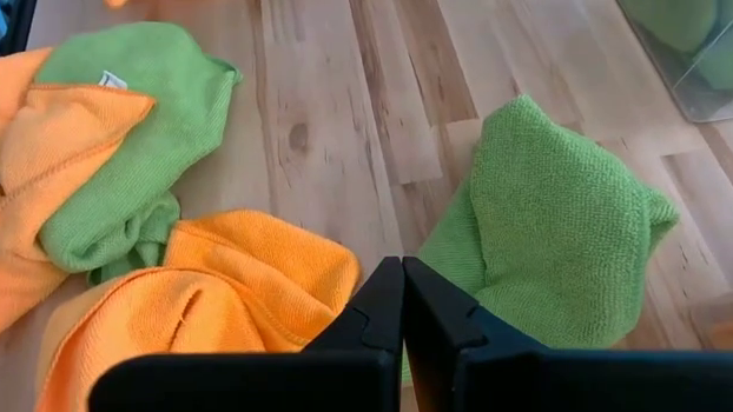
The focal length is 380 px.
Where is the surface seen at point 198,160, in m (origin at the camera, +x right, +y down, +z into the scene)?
(-0.139, -0.038, 0.316)

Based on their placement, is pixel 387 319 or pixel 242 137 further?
pixel 242 137

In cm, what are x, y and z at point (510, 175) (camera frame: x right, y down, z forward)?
(8.4, -1.8, 22.2)

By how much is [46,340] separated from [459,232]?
265 millimetres

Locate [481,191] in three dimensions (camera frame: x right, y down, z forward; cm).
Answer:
(7.2, -0.9, 23.8)

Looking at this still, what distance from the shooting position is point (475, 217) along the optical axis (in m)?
0.250

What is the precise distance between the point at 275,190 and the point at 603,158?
224 millimetres

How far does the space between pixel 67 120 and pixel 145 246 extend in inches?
4.07

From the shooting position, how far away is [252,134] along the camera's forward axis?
0.326 m

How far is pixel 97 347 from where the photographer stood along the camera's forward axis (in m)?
0.214

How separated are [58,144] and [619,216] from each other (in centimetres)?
33.9

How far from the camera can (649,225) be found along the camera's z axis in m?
0.195

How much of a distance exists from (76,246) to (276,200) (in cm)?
13.0

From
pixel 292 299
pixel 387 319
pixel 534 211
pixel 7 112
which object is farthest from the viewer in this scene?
pixel 7 112

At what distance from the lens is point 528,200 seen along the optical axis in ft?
0.700

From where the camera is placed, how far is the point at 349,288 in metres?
0.261

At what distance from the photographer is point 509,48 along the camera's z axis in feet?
1.173

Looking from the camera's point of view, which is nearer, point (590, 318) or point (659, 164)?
point (590, 318)

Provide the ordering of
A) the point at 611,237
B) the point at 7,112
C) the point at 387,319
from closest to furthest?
the point at 387,319, the point at 611,237, the point at 7,112

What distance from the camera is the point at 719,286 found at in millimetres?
267

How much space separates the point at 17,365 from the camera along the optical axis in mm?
257

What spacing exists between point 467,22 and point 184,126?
27.7 cm

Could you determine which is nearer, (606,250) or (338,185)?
(606,250)
